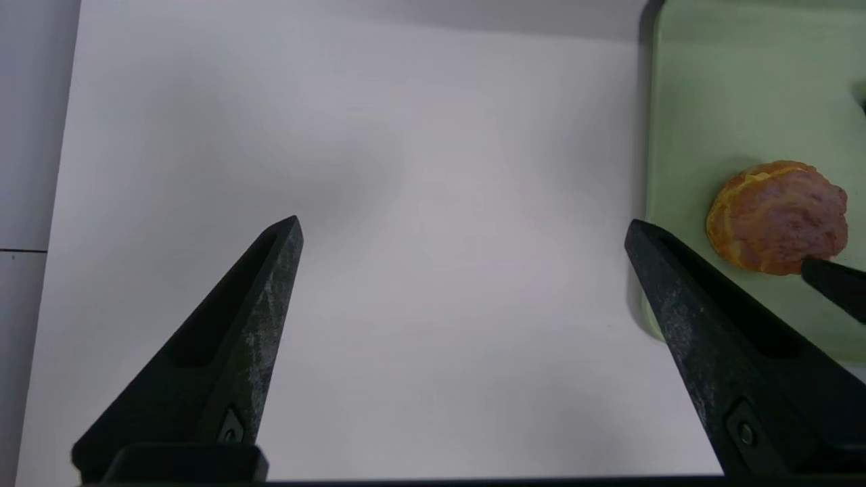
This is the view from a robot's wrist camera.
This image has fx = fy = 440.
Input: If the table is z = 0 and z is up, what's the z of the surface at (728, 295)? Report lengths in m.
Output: 0.223 m
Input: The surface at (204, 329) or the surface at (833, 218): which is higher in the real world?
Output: the surface at (204, 329)
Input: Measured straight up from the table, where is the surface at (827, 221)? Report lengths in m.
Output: 0.060 m
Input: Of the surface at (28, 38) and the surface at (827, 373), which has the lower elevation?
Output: the surface at (28, 38)
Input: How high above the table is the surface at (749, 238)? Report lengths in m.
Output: 0.039 m
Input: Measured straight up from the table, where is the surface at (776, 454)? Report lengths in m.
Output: 0.243 m
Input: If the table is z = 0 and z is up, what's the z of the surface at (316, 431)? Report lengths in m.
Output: 0.000 m
